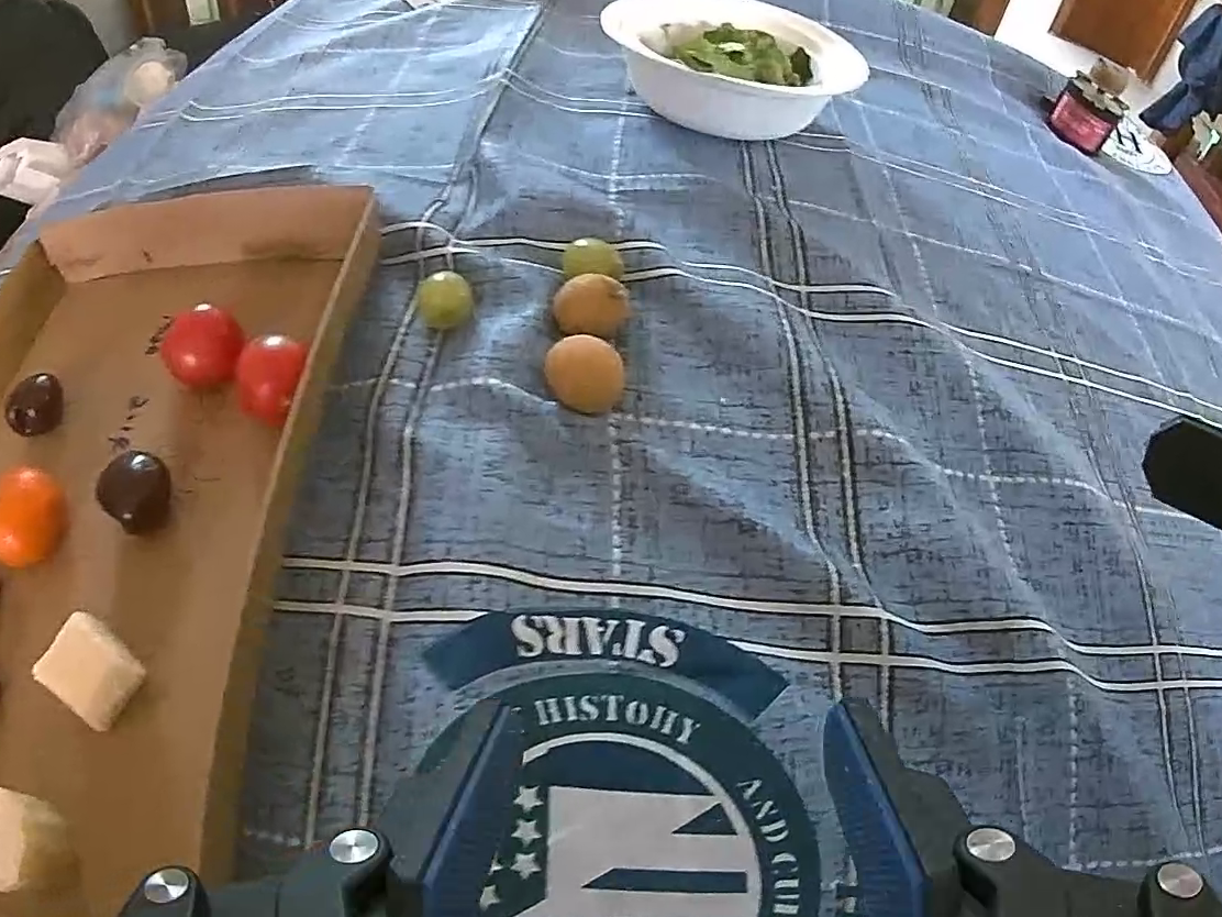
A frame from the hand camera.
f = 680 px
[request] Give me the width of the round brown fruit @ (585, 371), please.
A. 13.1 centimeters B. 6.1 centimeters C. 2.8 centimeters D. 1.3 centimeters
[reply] C
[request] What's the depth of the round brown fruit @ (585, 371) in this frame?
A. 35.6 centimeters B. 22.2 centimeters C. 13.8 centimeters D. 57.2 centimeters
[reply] B
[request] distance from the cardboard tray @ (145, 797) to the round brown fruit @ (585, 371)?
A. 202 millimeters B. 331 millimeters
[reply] A
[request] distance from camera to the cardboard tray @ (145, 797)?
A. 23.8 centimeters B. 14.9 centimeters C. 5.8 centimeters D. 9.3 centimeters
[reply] B
